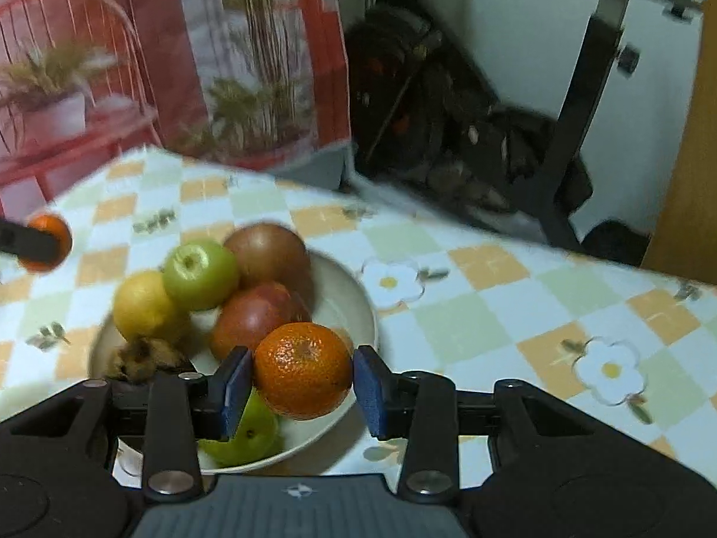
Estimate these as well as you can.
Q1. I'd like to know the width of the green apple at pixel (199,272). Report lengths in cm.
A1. Approximately 4.7 centimeters.

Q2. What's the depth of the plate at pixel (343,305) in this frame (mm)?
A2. Around 296 millimeters.

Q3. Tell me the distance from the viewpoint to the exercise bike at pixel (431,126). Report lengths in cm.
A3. Maybe 103.5 centimeters.

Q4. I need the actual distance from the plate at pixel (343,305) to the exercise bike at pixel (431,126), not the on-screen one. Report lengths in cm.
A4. Close to 86.8 centimeters.

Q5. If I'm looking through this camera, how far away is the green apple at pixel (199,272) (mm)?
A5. It's about 250 millimeters away.

